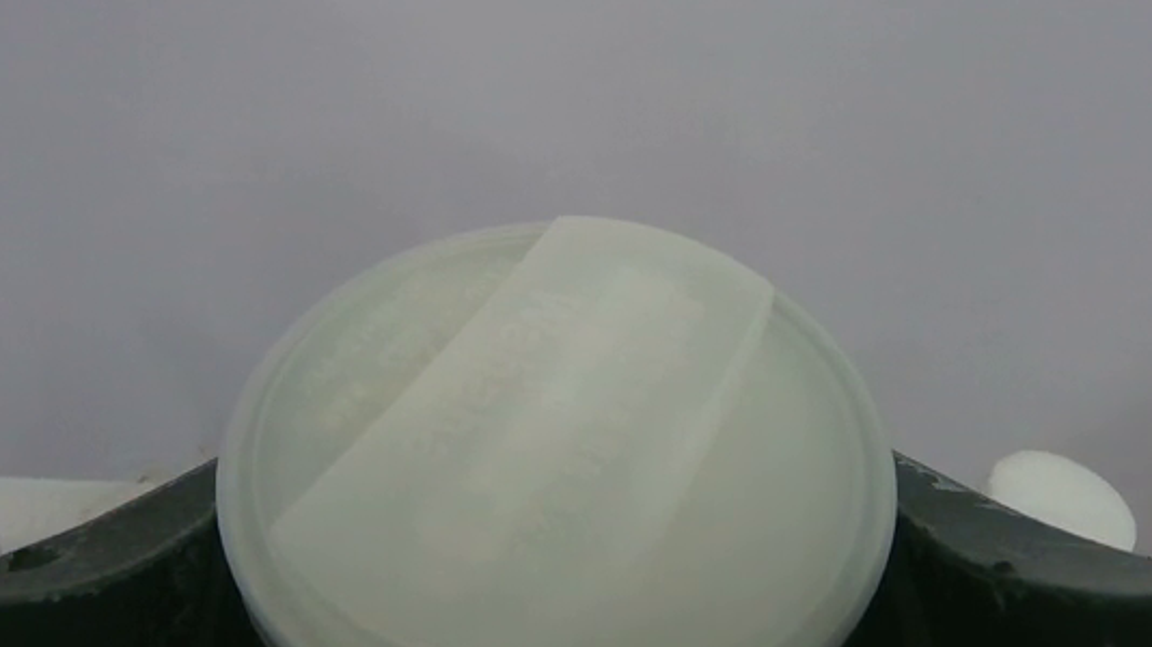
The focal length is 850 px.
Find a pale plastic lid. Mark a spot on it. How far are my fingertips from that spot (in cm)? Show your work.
Where the fingertips would meet: at (560, 392), depth ~ 14.9 cm
Pale plastic lid: at (540, 566), depth ~ 7.7 cm
Ahead = object depth - fingertip depth = 7.7 - 14.9 = -7.2 cm
Right of the fingertips ~ -0.1 cm
Down from the fingertips ~ 0.7 cm
Straight-line distance = sqrt(ahead**2 + right**2 + down**2) = sqrt((-7.2)**2 + (-0.1)**2 + 0.7**2) = 7.2 cm
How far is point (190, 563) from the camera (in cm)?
7.1
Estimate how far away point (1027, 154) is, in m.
0.319
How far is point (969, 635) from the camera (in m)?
0.056
